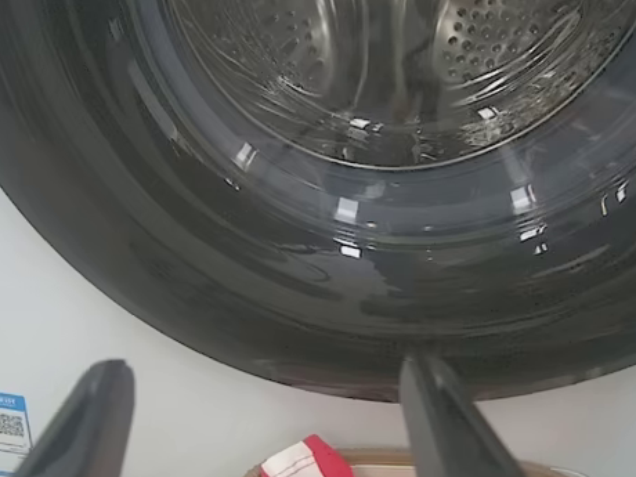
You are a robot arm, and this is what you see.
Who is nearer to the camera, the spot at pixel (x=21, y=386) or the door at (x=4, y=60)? The door at (x=4, y=60) is nearer.
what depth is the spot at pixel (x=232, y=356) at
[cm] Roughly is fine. It's roughly 41 cm from the lens.
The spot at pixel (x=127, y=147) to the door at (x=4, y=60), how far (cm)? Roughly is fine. About 7 cm.
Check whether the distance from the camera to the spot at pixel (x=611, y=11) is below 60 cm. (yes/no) yes
